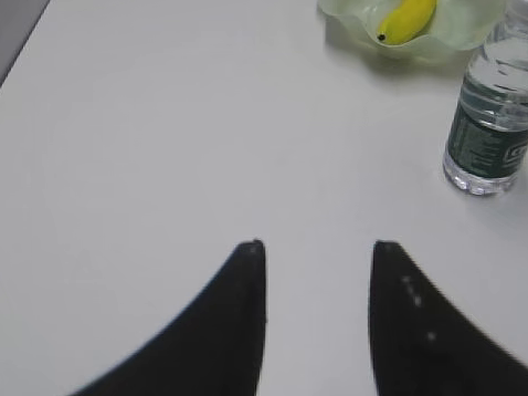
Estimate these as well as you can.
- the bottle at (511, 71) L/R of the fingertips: Right.
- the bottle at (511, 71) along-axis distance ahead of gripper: 0.242 meters.
